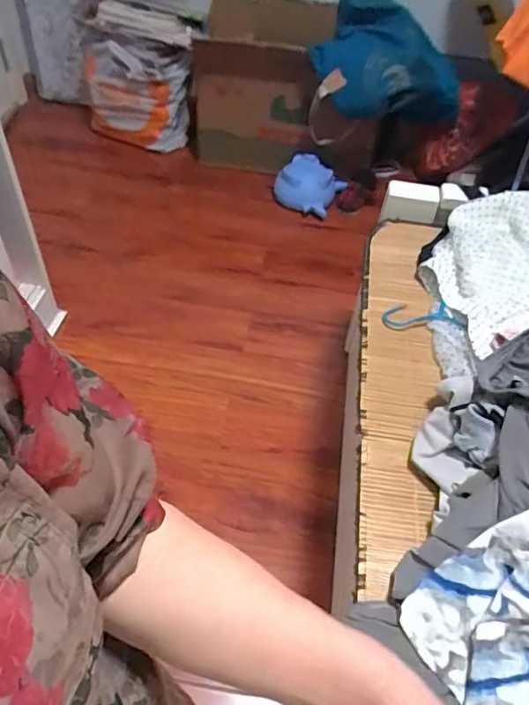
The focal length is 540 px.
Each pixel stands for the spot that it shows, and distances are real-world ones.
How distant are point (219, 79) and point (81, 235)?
0.71 metres

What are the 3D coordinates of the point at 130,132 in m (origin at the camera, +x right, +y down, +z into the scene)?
(-0.519, -0.849, 2.084)

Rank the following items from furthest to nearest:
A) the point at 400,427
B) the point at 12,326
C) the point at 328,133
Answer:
the point at 328,133
the point at 400,427
the point at 12,326

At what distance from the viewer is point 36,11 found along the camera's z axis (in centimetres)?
221.8

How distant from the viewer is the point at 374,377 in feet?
2.76

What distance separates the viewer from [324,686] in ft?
1.02

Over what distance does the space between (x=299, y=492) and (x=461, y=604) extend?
0.58 m

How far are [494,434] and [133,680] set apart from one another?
0.50m

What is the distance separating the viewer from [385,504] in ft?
2.29

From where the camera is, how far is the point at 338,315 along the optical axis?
150.0 centimetres

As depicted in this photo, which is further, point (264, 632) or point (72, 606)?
point (264, 632)

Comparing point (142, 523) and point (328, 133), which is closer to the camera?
point (142, 523)

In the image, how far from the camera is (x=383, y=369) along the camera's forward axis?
0.85m

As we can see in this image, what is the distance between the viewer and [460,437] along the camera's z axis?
0.69 meters

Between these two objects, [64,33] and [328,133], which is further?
[64,33]

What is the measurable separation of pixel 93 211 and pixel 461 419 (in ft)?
4.98

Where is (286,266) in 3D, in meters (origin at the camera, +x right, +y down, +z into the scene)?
(0.065, -0.259, 1.628)

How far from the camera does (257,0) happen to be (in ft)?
7.00

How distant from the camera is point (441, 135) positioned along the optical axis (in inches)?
72.72

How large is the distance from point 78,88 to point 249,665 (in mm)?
2356

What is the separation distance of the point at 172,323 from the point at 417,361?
2.507ft

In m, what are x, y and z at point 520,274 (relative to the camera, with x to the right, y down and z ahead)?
(0.426, -0.130, 0.899)

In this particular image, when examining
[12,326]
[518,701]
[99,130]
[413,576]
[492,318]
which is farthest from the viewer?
[99,130]
